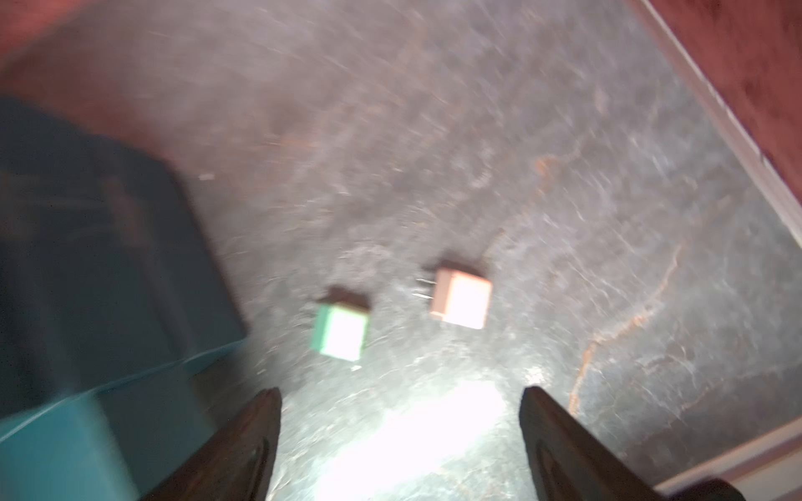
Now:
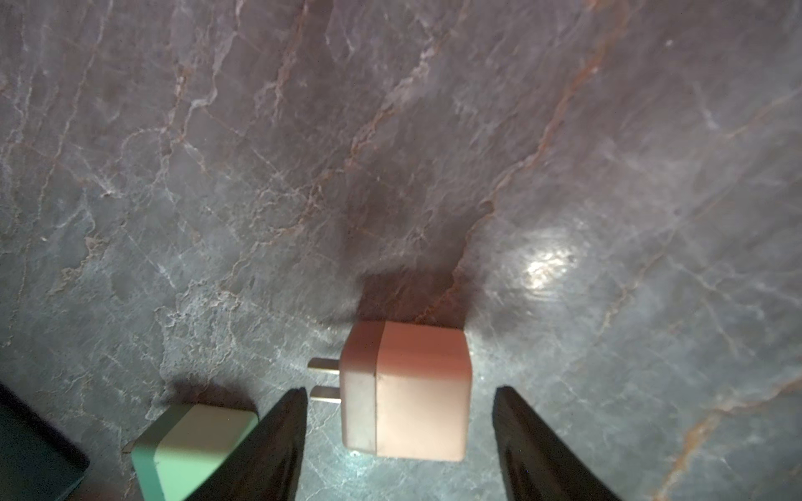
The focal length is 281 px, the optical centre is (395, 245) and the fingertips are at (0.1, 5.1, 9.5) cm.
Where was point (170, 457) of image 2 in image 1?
[341, 310]
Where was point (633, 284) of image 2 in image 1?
[556, 272]
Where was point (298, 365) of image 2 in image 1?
[402, 288]
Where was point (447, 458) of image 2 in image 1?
[476, 325]
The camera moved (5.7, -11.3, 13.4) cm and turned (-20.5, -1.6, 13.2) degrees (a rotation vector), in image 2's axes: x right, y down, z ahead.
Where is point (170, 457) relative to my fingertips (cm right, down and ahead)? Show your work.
Same point in image 1: (341, 310)
Lens distortion: small
Without the rotation = (341, 310) rotated by (20.5, 1.6, -13.2) degrees = (355, 218)
Shift in y = 218 - 457 = -239 px
Pixels from centre = 218 - 245 = -27 px
Depth = (focal length × move down - pixels from centre × move ahead) / shift = (281 × (-11.3) - (-27) × 13.4) / (-239) = (-3175.3 - (-361.8)) / (-239) = -2813.5 / (-239) = 11.8 cm
Right of the camera ≈ -9.5 cm
Down from the camera ≈ 8.3 cm
From the fingertips = (right, down, depth) - fingertips = (-9.5, 8.3, 11.8) - (0.1, 5.1, 9.5) = (-9.6, 3.2, 2.3) cm
Is that point where the fingertips would close? no
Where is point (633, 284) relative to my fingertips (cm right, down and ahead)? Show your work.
Same point in image 1: (556, 272)
Lens distortion: small
Without the rotation = (556, 272) rotated by (20.5, 1.6, -13.2) degrees = (566, 128)
Shift in y = 128 - 284 = -156 px
Pixels from centre = 128 - 245 = -117 px
Depth = (focal length × move down - pixels from centre × move ahead) / shift = (281 × (-11.3) - (-117) × 13.4) / (-156) = (-3175.3 - (-1567.8)) / (-156) = -1607.5 / (-156) = 10.3 cm
Right of the camera = (x - centre x) × depth / focal length = (633 - 395) × 10.3 / 281 = 8.7 cm
Down from the camera = (y - centre y) × depth / focal length = (284 - 245) × 10.3 / 281 = 1.4 cm
From the fingertips = (right, down, depth) - fingertips = (8.7, 1.4, 10.3) - (0.1, 5.1, 9.5) = (8.6, -3.7, 0.8) cm
Is that point where the fingertips would close? no
